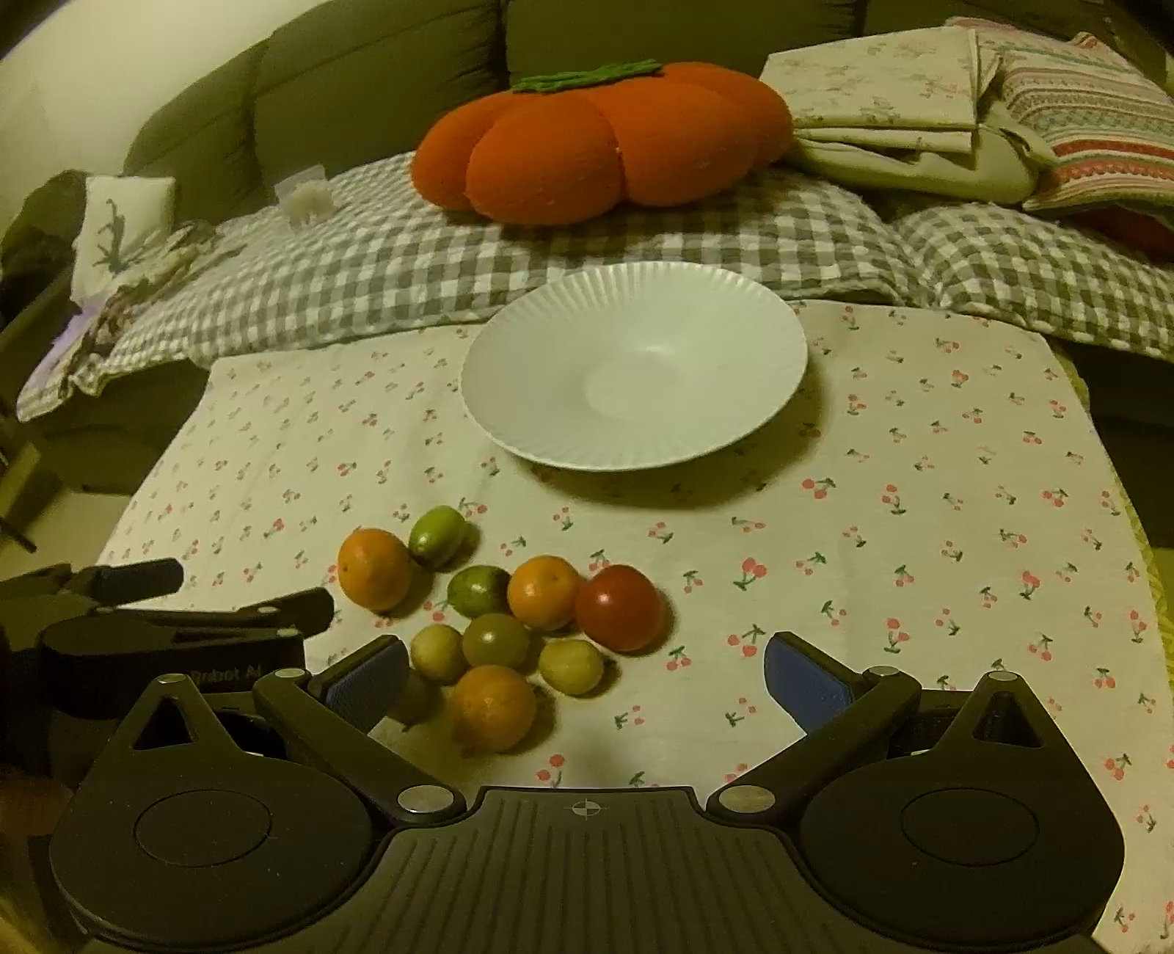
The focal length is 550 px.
To retreat from the large orange at (373, 569), should a gripper at the image's centre head right or left in the picture? -> right
Which would survive longer if the image were gradually cropped from the left: the green fruit at (437, 536) or the red tomato at (618, 606)? -> the red tomato
Does a push to the left in the image carry the red tomato at (618, 606) away from or toward the large orange at (373, 569)? -> toward
